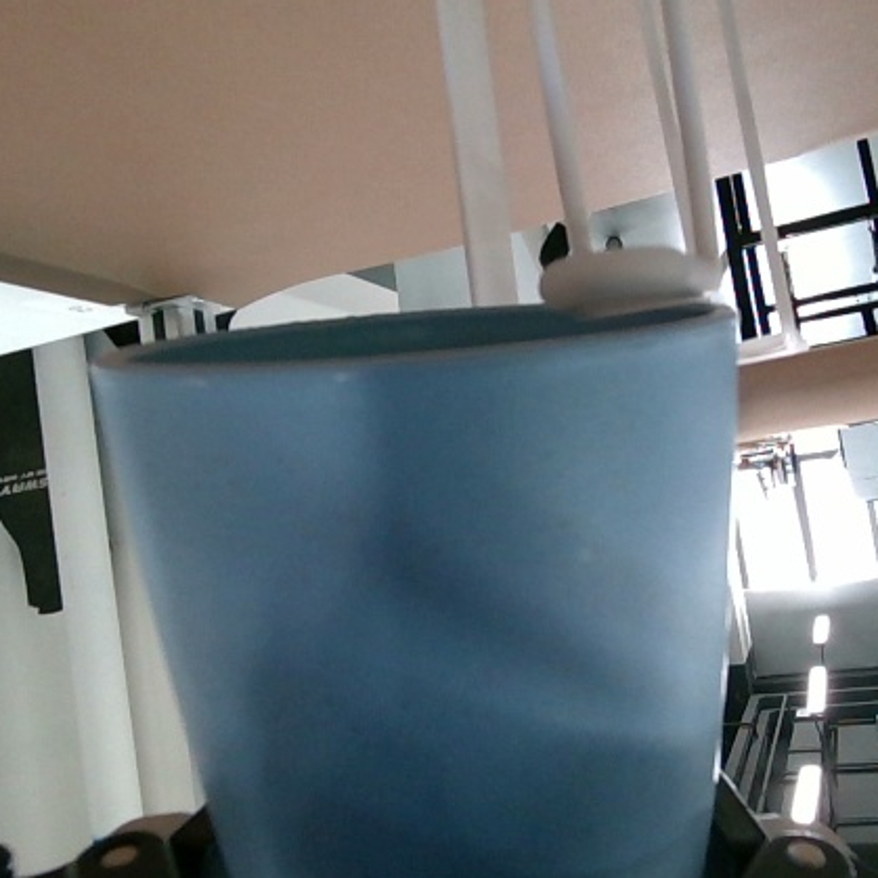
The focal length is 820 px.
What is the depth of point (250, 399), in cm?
7.2
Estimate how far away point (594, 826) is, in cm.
9.3
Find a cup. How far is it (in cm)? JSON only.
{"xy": [432, 623], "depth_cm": 8.0}
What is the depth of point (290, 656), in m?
0.08
